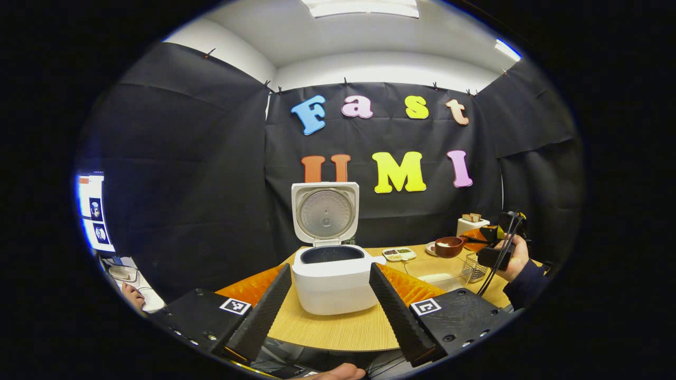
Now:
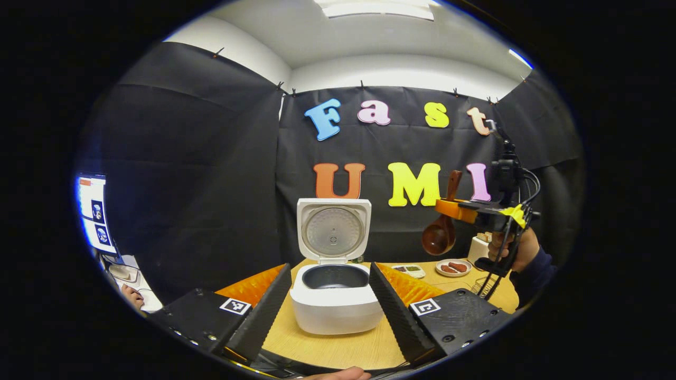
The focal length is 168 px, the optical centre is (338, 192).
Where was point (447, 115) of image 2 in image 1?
[426, 107]
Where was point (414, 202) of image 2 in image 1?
[399, 189]
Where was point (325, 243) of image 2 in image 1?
[319, 225]
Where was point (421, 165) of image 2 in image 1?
[404, 154]
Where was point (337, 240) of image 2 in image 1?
[330, 221]
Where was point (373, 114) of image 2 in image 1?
[356, 108]
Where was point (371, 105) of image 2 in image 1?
[354, 100]
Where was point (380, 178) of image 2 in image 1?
[365, 167]
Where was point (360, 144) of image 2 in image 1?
[345, 136]
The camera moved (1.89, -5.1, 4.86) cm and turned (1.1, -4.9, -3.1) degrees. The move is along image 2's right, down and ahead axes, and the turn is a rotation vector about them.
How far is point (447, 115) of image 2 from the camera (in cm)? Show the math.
In image 1: (426, 107)
Lens distortion: too large to triangulate
Estimated depth: about 93.6 cm
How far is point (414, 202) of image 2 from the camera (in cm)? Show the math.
In image 1: (399, 189)
Lens distortion: small
Corrected for the turn = (399, 189) rotated by (-1.1, 4.9, 3.1) degrees = (416, 196)
Disparity in y = 196 - 202 = -6 px, too small to triangulate
Estimated depth: about 97.5 cm
